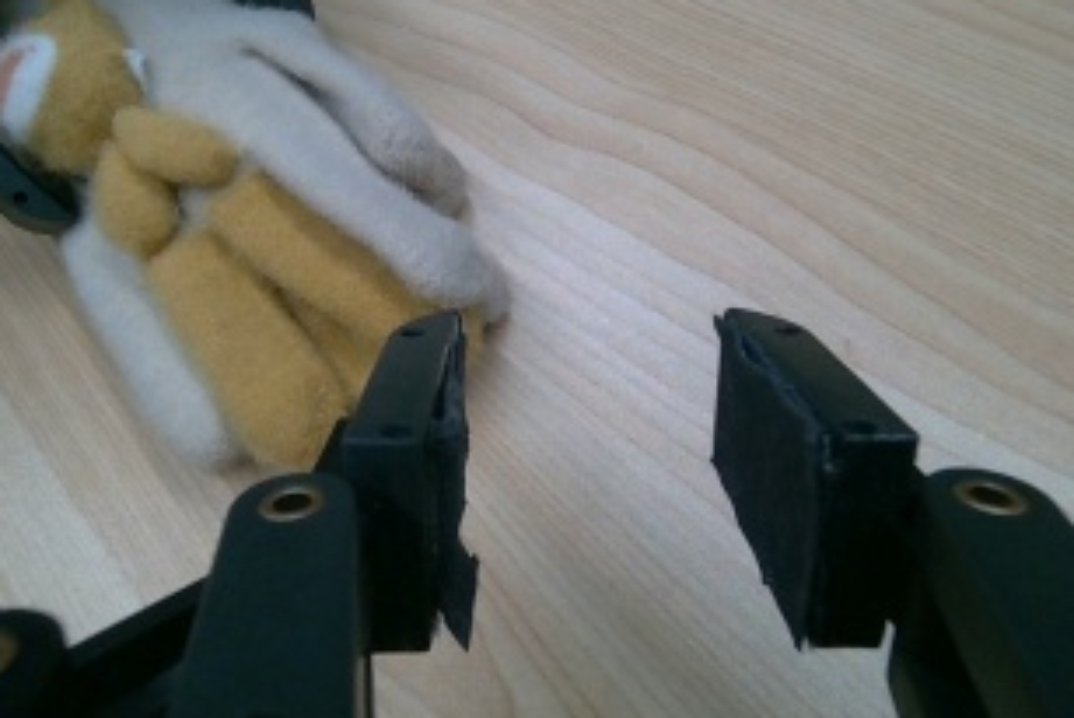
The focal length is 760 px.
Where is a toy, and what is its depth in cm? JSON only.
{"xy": [267, 239], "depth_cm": 16.0}
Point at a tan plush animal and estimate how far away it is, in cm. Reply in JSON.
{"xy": [274, 302], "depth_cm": 15.9}
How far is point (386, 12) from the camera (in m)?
0.25
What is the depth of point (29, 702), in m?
0.05
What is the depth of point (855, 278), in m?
0.17
